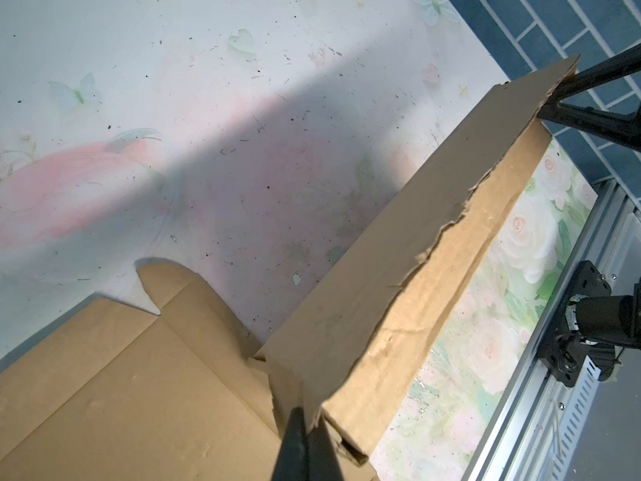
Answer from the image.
Forward distance along the tool axis, fingertips to the cardboard near (136, 396), in inches?

4.3 in.

how much left or right till im lined up with the cardboard near (136, 396)
Answer in inches.

5.9 in left.

